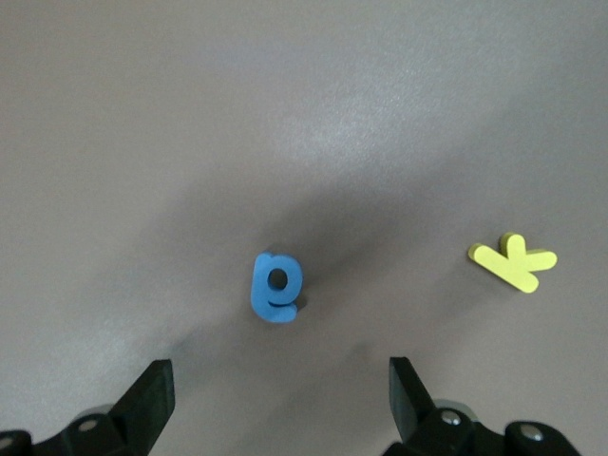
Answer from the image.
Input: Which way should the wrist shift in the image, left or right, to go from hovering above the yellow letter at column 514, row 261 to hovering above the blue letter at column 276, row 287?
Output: left
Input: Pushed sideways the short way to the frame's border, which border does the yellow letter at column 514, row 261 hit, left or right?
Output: right
